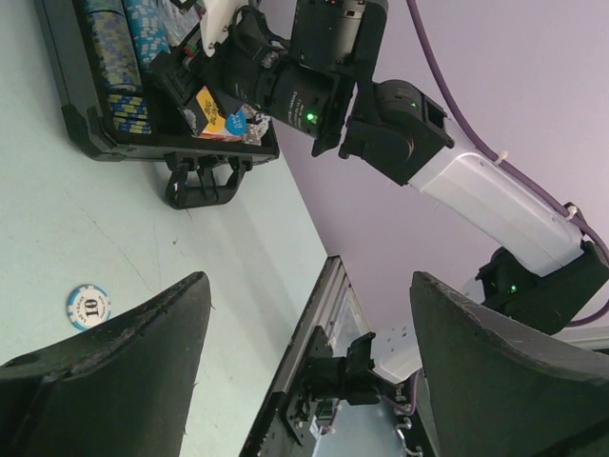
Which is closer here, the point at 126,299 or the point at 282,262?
the point at 126,299

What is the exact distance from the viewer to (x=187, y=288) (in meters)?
0.124

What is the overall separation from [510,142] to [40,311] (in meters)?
0.713

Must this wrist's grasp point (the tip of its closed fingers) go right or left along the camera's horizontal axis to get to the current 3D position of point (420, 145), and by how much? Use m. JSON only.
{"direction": "right", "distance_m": 0.095}

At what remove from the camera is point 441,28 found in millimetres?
653

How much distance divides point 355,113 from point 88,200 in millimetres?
259

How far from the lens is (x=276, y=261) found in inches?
26.50

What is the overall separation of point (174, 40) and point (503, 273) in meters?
0.452

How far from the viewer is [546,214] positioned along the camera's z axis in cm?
37.5

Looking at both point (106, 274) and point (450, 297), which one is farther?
point (106, 274)

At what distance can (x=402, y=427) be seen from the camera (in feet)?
3.245

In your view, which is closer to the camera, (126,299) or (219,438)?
(126,299)

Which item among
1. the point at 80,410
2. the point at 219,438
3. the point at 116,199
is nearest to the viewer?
the point at 80,410

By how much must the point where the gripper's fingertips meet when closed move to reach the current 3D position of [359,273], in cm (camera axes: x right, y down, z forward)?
(12.2, 8.4, 77.4)

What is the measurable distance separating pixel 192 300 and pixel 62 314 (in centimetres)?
27.4

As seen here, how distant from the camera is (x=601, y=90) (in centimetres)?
62.5

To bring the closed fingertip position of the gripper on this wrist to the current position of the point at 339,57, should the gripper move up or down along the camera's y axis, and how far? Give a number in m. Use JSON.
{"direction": "up", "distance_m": 0.148}

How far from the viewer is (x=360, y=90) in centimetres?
32.6

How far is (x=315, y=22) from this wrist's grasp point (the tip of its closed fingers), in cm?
22.4

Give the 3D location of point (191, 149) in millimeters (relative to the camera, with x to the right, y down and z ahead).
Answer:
(-125, -87, 456)

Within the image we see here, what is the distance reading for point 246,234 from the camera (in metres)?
0.613

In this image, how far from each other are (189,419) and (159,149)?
11.19 inches

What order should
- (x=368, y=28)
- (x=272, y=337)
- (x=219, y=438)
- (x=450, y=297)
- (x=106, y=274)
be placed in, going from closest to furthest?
1. (x=450, y=297)
2. (x=368, y=28)
3. (x=106, y=274)
4. (x=219, y=438)
5. (x=272, y=337)

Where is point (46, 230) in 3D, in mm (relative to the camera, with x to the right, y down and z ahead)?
(-216, 2, 345)

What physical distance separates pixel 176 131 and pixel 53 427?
41.7 cm

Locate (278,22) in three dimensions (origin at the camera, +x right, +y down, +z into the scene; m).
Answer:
(-0.046, -0.365, 0.725)

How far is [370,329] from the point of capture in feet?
3.236
